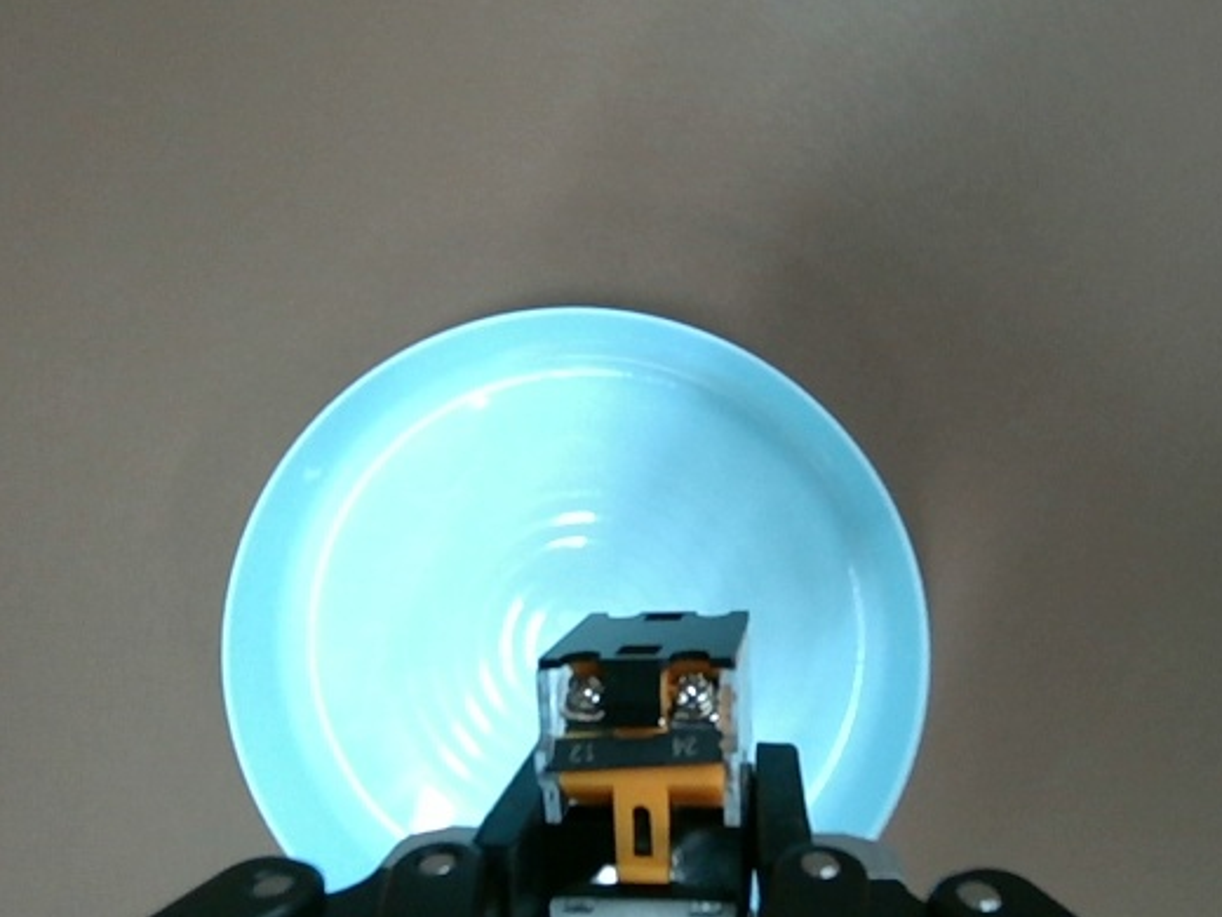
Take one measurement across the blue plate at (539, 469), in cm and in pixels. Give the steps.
True size ≈ 18.0 cm
Edges: (227, 619), (912, 552)
Apparent size = √((912 - 227)² + (619 - 552)²) = 688 px
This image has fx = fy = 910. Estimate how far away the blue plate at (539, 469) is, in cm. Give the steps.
Distance = focal length × true size / apparent size = 910 × 18.0 / 688 = 23.8 cm
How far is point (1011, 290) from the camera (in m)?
0.256
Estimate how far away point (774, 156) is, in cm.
25.1
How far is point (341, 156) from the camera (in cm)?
24.6
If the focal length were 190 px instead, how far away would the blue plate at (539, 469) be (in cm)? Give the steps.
Distance = focal length × true size / apparent size = 190 × 18.0 / 688 = 5.0 cm
